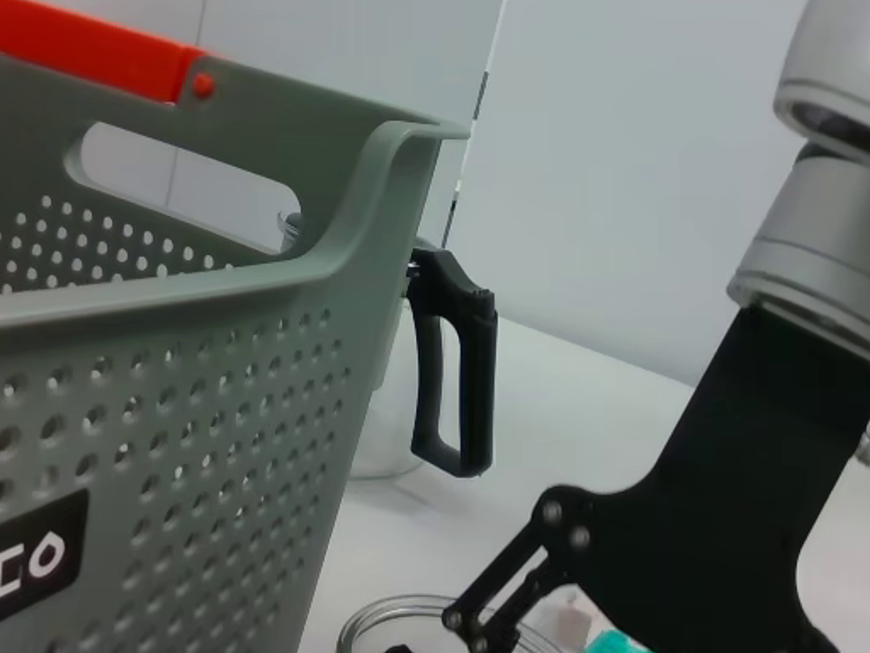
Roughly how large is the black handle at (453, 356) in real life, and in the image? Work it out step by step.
True size ≈ 10.7 cm
Edges: (450, 253), (457, 477)
Size in the image = √((457 − 450)² + (477 − 253)²) = 224 px
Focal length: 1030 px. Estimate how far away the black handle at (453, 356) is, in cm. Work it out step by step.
Distance from the camera = focal length × true size / size in the image = 1030 × 10.7 / 224 = 49.2 cm
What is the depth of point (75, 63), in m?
0.402
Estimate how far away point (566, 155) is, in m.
0.866
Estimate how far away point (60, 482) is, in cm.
19.8
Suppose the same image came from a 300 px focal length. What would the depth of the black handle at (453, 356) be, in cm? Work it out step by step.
Distance from the camera = focal length × true size / size in the image = 300 × 10.7 / 224 = 14.3 cm
